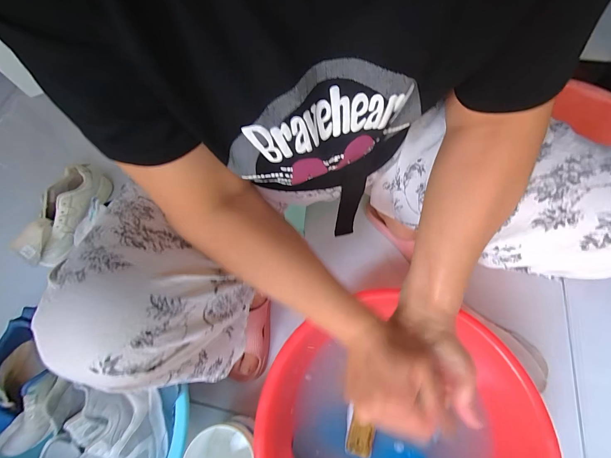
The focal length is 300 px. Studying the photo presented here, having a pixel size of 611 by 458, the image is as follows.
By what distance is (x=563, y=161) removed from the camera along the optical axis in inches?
11.35

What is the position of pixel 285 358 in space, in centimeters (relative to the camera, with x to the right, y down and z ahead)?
(-3.3, 21.1, 48.9)

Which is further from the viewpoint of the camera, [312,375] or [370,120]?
[312,375]

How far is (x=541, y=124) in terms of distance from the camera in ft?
0.884

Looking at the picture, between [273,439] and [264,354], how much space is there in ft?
0.556

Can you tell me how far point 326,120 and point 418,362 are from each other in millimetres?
225

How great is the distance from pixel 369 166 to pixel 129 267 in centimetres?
28.0

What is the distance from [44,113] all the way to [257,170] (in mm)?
1237

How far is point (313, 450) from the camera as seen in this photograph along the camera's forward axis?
503 mm

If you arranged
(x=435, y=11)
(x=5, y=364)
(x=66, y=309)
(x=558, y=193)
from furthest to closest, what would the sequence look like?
(x=5, y=364)
(x=558, y=193)
(x=66, y=309)
(x=435, y=11)

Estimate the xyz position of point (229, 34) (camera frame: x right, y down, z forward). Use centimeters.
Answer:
(-4.0, -10.4, 16.0)

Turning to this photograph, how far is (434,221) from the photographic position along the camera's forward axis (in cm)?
31.1

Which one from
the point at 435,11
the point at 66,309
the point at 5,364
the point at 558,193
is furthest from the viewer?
the point at 5,364

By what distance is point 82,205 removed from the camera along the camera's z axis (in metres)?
0.705

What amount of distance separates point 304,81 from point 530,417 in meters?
0.550

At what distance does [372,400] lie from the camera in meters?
0.282

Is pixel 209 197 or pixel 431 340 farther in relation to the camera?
pixel 431 340

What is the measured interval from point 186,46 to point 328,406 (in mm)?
560

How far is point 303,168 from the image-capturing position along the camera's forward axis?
0.835 ft

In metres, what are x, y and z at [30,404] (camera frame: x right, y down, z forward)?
(-0.417, 0.267, 0.457)

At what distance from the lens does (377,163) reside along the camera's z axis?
0.380 metres

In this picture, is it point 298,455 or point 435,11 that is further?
point 298,455

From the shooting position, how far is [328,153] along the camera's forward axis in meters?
0.249
